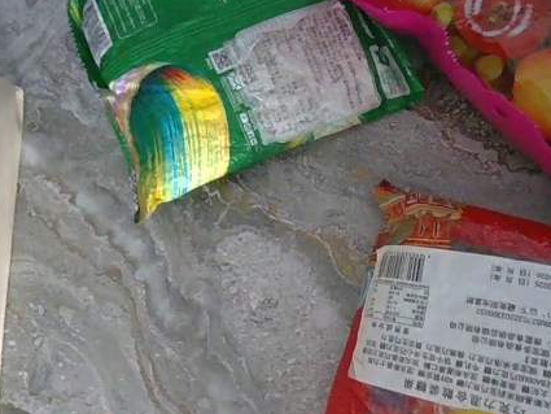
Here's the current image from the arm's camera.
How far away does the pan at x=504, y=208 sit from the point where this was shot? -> not in the image
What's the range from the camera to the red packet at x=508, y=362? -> 18.2 centimeters
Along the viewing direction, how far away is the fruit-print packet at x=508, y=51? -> 21.2 centimeters
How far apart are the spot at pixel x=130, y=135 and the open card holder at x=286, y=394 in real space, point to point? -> not in view
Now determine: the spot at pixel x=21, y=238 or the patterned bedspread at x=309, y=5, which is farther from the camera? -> can't see any patterned bedspread
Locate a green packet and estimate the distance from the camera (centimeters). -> x=236, y=77, 24.4 centimeters
